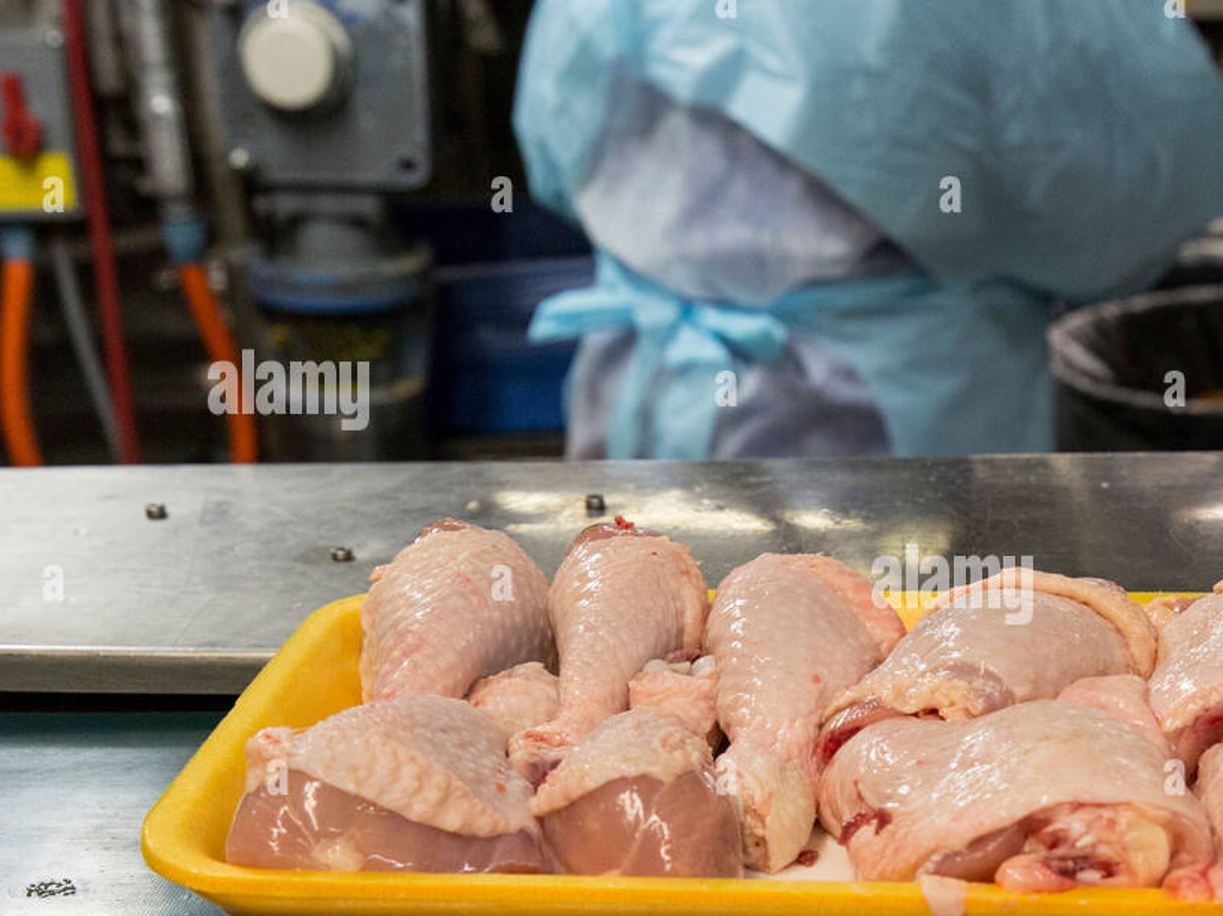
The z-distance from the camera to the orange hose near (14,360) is 8.7 feet.
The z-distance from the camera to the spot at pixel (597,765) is 4.2 feet.
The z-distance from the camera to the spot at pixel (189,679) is 5.0 feet.
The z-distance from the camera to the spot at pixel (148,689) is 5.0 feet.
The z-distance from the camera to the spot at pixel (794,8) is 6.6 feet.
